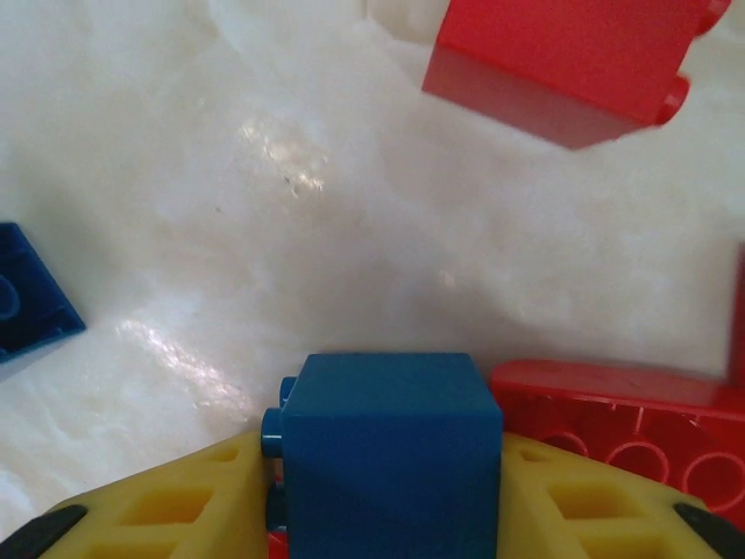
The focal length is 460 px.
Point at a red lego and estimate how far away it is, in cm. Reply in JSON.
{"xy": [576, 58], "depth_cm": 7.3}
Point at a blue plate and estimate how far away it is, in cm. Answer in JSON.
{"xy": [29, 309], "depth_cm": 10.8}
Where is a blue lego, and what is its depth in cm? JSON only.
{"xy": [389, 443], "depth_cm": 7.7}
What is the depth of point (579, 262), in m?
0.11
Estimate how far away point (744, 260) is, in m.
0.11
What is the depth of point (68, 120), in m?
0.11
